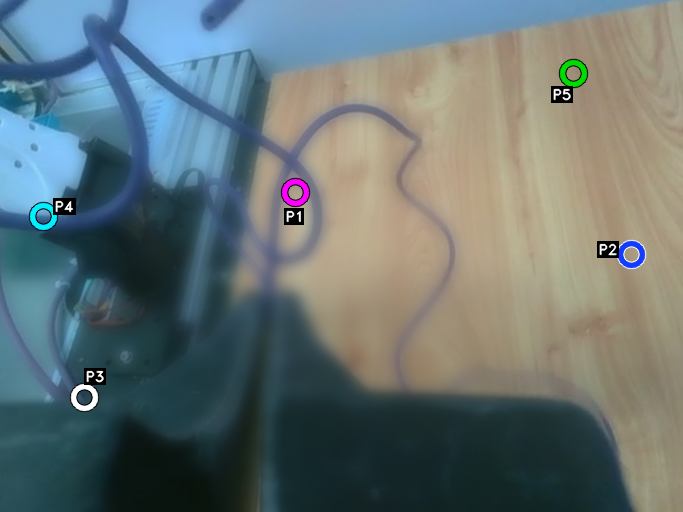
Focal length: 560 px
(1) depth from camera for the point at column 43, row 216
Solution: about 37.4 cm
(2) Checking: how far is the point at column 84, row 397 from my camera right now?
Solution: about 47.0 cm
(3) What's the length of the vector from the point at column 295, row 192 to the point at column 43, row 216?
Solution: about 23.6 cm
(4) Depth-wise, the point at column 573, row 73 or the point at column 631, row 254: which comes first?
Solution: the point at column 631, row 254
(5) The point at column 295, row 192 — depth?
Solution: about 53.8 cm
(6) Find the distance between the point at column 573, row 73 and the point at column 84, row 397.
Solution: about 53.0 cm
